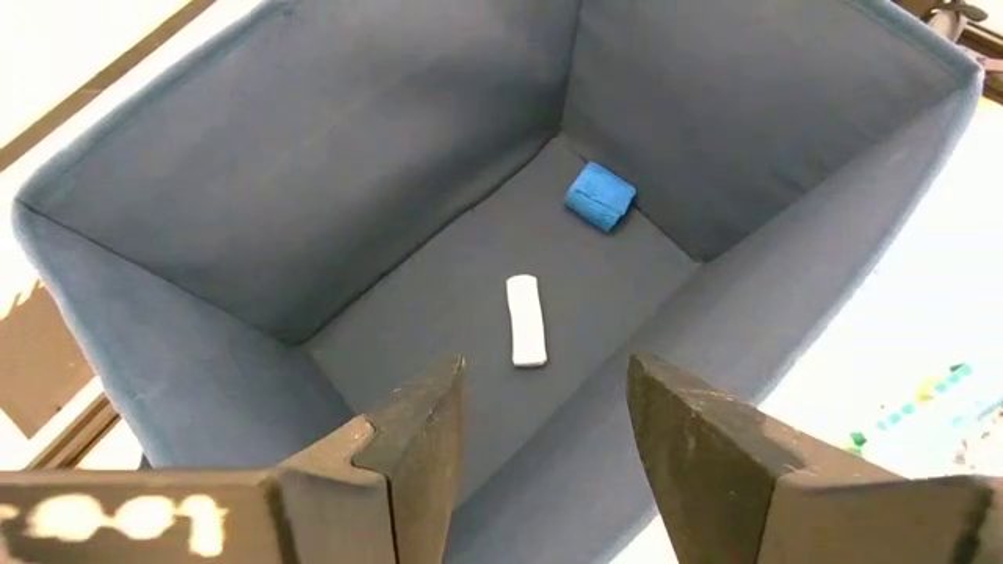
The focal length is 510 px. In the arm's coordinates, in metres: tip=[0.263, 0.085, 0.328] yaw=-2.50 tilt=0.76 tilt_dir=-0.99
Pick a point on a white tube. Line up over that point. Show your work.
White tube: pixel (527, 320)
Going straight down, the gripper lands at: (497, 472)
Error right in the picture ≈ 0.025 m
Error up in the picture ≈ 0.125 m
Picture right, in the arm's axes = (cos(yaw), sin(yaw)) = (cos(-2.50), sin(-2.50)) = (-0.801, -0.598)
Picture up, in the arm's axes = (-sin(yaw), cos(yaw)) = (0.598, -0.801)
Move = error right × picture right + error up × picture up = 0.025 × (-0.801, -0.598) + 0.125 × (0.598, -0.801) = (0.055, -0.115) m
New position = tip + move = (0.263, 0.085) + (0.055, -0.115) = (0.318, -0.030) m
Distance to move = √(0.055² + (-0.115)²) = 0.127 m
Lined up to begin with (within 0.02 m)? 0.127 ≥ 0.02, so no
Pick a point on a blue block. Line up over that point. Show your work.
Blue block: pixel (601, 195)
Going straight down, the gripper lands at: (497, 472)
Error right in the picture ≈ 0.093 m
Error up in the picture ≈ 0.239 m
Picture right, in the arm's axes = (cos(yaw), sin(yaw)) = (cos(-2.50), sin(-2.50)) = (-0.801, -0.598)
Picture up, in the arm's axes = (-sin(yaw), cos(yaw)) = (0.598, -0.801)
Move = error right × picture right + error up × picture up = 0.093 × (-0.801, -0.598) + 0.239 × (0.598, -0.801) = (0.068, -0.247) m
New position = tip + move = (0.263, 0.085) + (0.068, -0.247) = (0.331, -0.162) m
Distance to move = √(0.068² + (-0.247)²) = 0.256 m
Lined up to begin with (within 0.02 m)? 0.256 ≥ 0.02, so no
